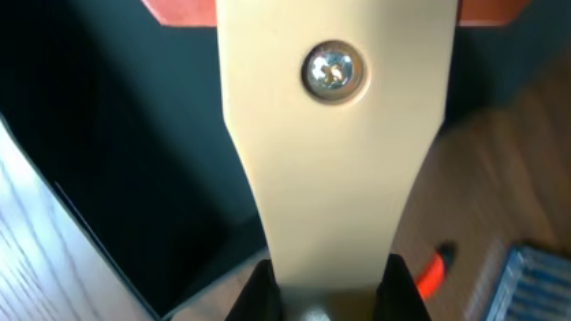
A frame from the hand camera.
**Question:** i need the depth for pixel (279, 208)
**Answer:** Approximately 7.0 cm.

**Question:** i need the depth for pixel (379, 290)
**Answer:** Approximately 7.3 cm.

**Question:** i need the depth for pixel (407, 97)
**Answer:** Approximately 6.2 cm.

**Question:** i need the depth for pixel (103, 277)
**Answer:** Approximately 28.4 cm.

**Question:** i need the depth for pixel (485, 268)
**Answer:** Approximately 29.4 cm.

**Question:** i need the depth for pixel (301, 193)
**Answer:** Approximately 6.8 cm.

